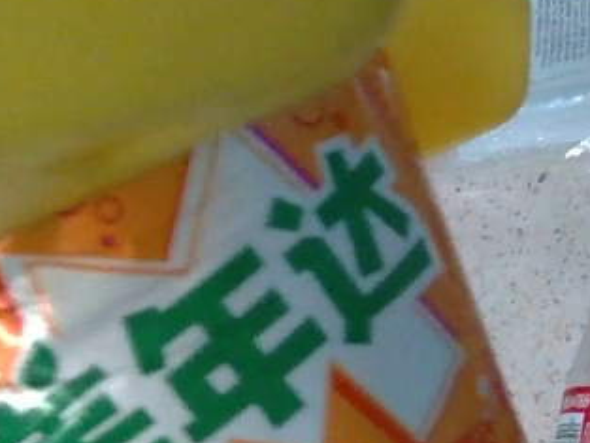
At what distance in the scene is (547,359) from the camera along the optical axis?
0.999ft

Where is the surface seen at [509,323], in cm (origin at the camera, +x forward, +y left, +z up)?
(32.1, -9.3, -4.4)

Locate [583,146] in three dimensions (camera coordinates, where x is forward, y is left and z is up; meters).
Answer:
(0.337, -0.129, 0.033)

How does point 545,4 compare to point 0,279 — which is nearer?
point 0,279

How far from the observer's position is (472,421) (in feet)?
0.23

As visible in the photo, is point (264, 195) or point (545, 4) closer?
point (264, 195)

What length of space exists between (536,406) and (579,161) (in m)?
0.11

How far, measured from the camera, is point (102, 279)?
5.5 centimetres

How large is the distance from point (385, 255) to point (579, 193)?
0.29 meters

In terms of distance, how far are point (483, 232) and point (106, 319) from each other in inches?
12.26

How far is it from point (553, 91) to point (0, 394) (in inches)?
11.38

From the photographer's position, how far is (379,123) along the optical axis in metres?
0.07

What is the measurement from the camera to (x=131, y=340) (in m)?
0.06

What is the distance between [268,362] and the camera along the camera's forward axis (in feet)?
0.20

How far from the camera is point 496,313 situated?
32.7cm

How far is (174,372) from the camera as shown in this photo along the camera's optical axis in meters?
0.06

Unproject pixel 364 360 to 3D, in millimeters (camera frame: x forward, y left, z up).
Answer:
(63, -6, -12)

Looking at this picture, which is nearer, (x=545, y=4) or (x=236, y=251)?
(x=236, y=251)

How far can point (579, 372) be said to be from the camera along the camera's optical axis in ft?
0.95

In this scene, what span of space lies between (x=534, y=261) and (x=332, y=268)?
0.937 ft
